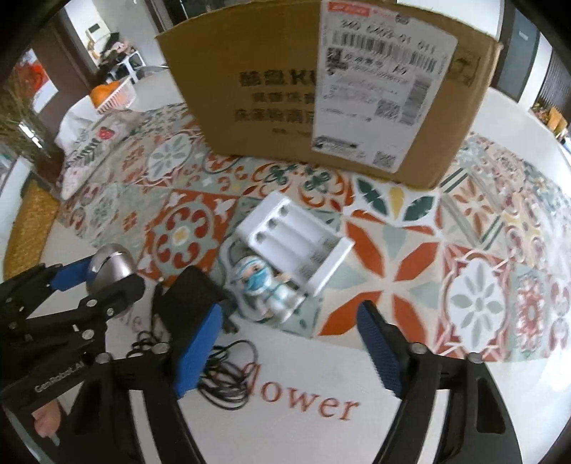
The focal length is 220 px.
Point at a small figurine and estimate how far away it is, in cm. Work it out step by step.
Pixel: (278, 300)
Endpoints: (241, 259), (292, 313)
Span in pixels = sqrt((292 - 241)^2 + (313 - 259)^2) = 74 px
Actual span: about 5.0 cm
Distance from the camera = focal length * actual span / span in pixels = 220 * 5.0 / 74 = 14.9 cm
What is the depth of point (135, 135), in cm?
30.0
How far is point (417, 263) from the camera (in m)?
0.152
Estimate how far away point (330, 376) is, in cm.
13.2
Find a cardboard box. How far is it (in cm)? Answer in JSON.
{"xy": [238, 61], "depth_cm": 10.9}
